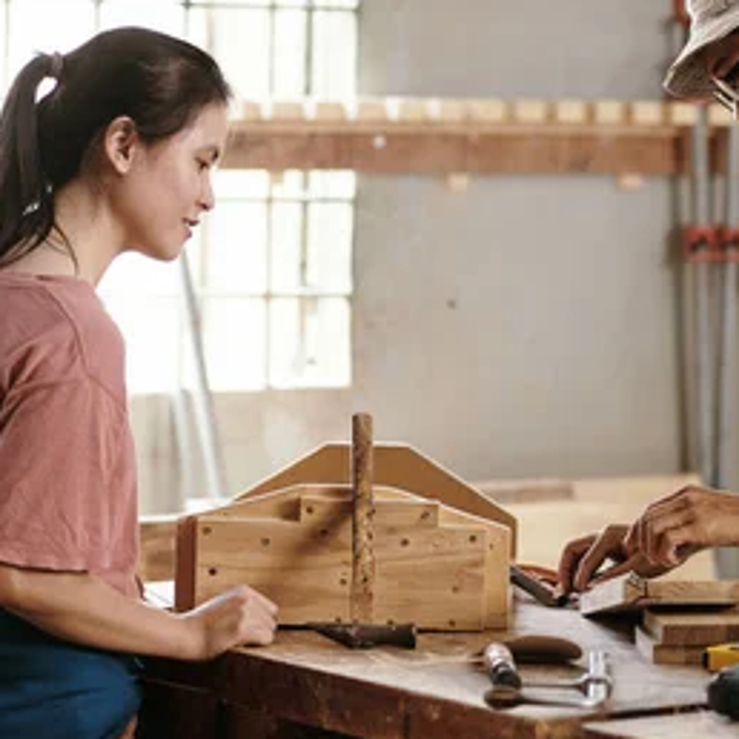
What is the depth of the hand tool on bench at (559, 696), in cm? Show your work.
Edges: (487, 702), (612, 675)
Physical span ≈ 14.8 cm
Span in pixels = √((612 − 487)² + (702 − 675)²) = 128 px
Focal length ≈ 2290 px
Distance from the camera = focal length × physical span / span in pixels = 2290 × 14.8 / 128 = 264.8 cm
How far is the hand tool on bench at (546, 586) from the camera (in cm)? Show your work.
Edges: (510, 566), (569, 606)
Physical span ≈ 10.5 cm
Span in pixels = √((569 − 510)² + (606 − 566)²) = 71 px
Distance from the camera = focal length × physical span / span in pixels = 2290 × 10.5 / 71 = 338.7 cm
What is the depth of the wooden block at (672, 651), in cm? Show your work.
Edges: (634, 643), (704, 657)
Physical span ≈ 8.9 cm
Span in pixels = √((704 − 634)² + (657 − 643)²) = 71 px
Distance from the camera = focal length × physical span / span in pixels = 2290 × 8.9 / 71 = 287.1 cm
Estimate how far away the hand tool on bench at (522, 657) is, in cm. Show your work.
Edges: (482, 671), (580, 646)
Physical span ≈ 12.5 cm
Span in pixels = √((580 − 482)² + (671 − 646)²) = 101 px
Distance from the camera = focal length × physical span / span in pixels = 2290 × 12.5 / 101 = 283.4 cm
